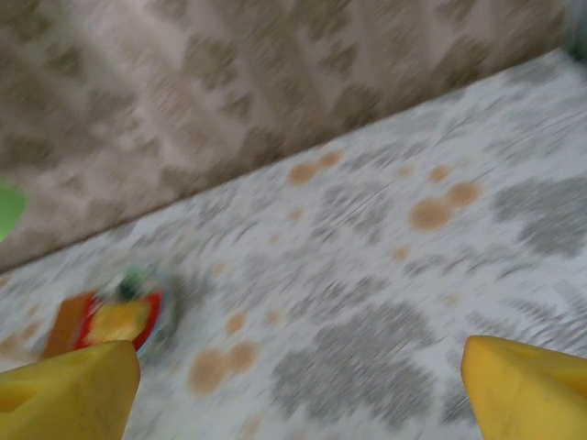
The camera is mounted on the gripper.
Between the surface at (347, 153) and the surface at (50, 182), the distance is 17.0 inches.
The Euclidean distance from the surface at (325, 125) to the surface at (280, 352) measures 12.0 inches.
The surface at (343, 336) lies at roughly 13.2 inches from the camera.
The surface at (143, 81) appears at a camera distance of 16.7 inches.
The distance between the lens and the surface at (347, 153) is 18.6 inches.
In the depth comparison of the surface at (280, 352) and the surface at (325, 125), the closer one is the surface at (280, 352).
